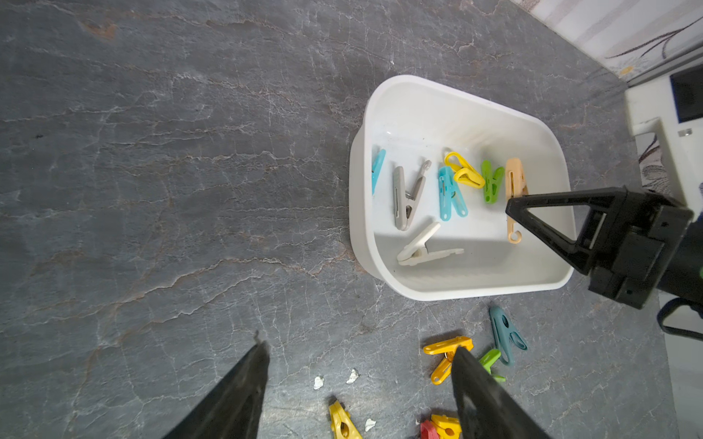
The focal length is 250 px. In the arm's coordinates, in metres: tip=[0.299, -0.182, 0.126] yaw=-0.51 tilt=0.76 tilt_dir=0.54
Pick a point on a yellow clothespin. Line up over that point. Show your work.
Yellow clothespin: at (467, 176)
Going straight down, the gripper lands at: (295, 308)
Gap right in the image: about 0.174 m
Gap up in the image: about 0.121 m
Image right, in the arm's axes = (cos(yaw), sin(yaw)) = (cos(-0.51), sin(-0.51)) = (0.873, -0.488)
Image up, in the arm's axes = (-sin(yaw), cos(yaw)) = (0.488, 0.873)
Move = gap right * image right + gap up * image up = 0.174 * (0.873, -0.488) + 0.121 * (0.488, 0.873) = (0.211, 0.021) m
Target = tip + move = (0.299, -0.182) + (0.211, 0.021) = (0.510, -0.161) m
Length of the move = sqrt(0.211^2 + 0.021^2) = 0.212 m
Lined up before moving (within 0.02 m)? 0.212 >= 0.02, so no
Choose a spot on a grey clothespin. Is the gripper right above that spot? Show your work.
Grey clothespin: at (406, 200)
Going straight down, the gripper lands at: (295, 308)
Gap right in the image: about 0.097 m
Gap up in the image: about 0.090 m
Image right, in the arm's axes = (cos(yaw), sin(yaw)) = (cos(-0.51), sin(-0.51)) = (0.873, -0.488)
Image up, in the arm's axes = (-sin(yaw), cos(yaw)) = (0.488, 0.873)
Move = gap right * image right + gap up * image up = 0.097 * (0.873, -0.488) + 0.090 * (0.488, 0.873) = (0.129, 0.031) m
Target = tip + move = (0.299, -0.182) + (0.129, 0.031) = (0.428, -0.151) m
Length of the move = sqrt(0.129^2 + 0.031^2) = 0.133 m
Lined up (within 0.02 m)? 0.133 >= 0.02, so no
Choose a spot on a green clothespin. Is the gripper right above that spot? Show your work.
Green clothespin: at (494, 179)
Going straight down, the gripper lands at: (295, 308)
Gap right in the image: about 0.235 m
Gap up in the image: about 0.130 m
Image right, in the arm's axes = (cos(yaw), sin(yaw)) = (cos(-0.51), sin(-0.51)) = (0.873, -0.488)
Image up, in the arm's axes = (-sin(yaw), cos(yaw)) = (0.488, 0.873)
Move = gap right * image right + gap up * image up = 0.235 * (0.873, -0.488) + 0.130 * (0.488, 0.873) = (0.269, -0.001) m
Target = tip + move = (0.299, -0.182) + (0.269, -0.001) = (0.568, -0.183) m
Length of the move = sqrt(0.269^2 + (-0.001)^2) = 0.269 m
Lined up (within 0.02 m)? 0.269 >= 0.02, so no
